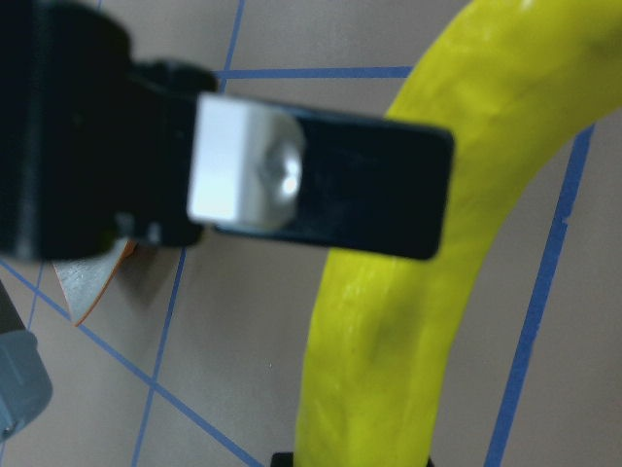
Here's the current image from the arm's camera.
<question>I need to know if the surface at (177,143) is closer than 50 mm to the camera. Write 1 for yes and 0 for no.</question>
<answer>0</answer>
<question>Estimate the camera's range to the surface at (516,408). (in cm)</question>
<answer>31.2 cm</answer>
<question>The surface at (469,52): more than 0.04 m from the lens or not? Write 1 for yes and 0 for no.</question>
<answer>1</answer>
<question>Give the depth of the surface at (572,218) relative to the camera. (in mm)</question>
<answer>303 mm</answer>
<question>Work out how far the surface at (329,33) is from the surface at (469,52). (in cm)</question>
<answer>39.8 cm</answer>
